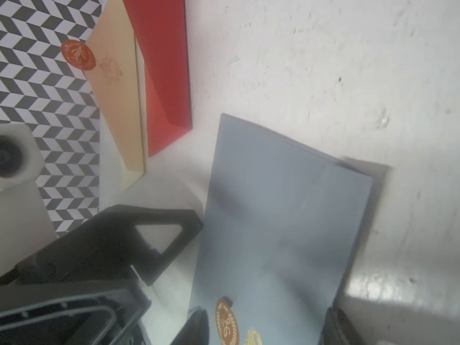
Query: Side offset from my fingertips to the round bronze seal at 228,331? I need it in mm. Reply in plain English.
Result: 16 millimetres left or so.
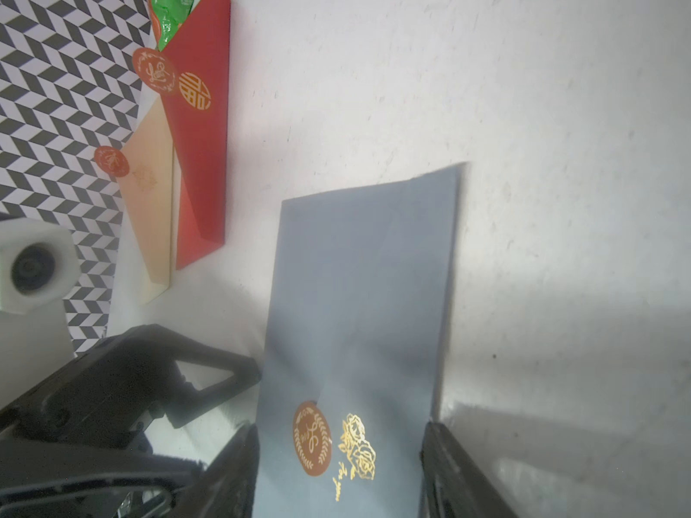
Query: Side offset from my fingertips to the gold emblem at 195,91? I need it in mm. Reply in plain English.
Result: 99 millimetres left or so.
